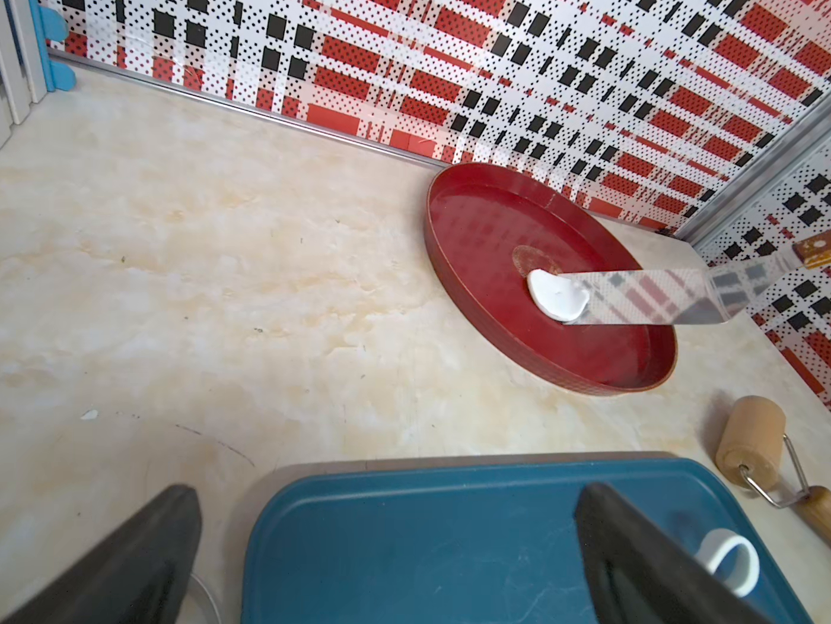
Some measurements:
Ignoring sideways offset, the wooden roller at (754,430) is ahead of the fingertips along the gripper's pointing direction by 19.7cm.
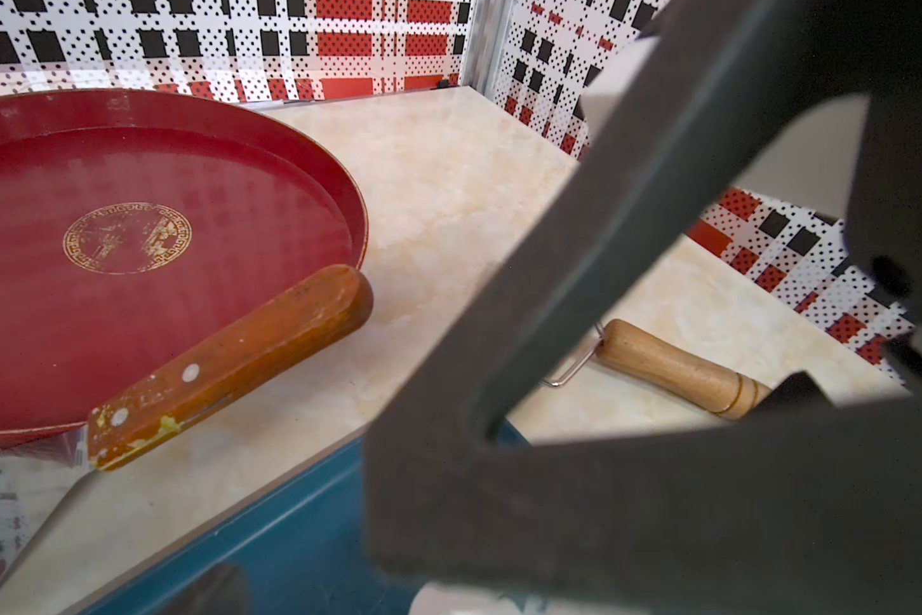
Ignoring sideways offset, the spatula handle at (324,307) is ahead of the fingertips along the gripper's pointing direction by 7.9cm.
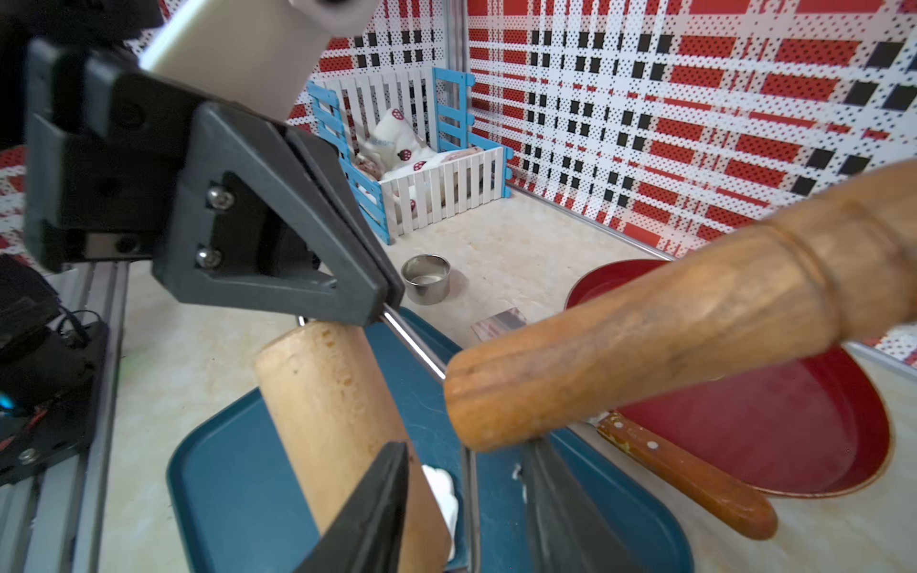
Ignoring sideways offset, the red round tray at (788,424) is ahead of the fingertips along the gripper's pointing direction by 16.0cm.
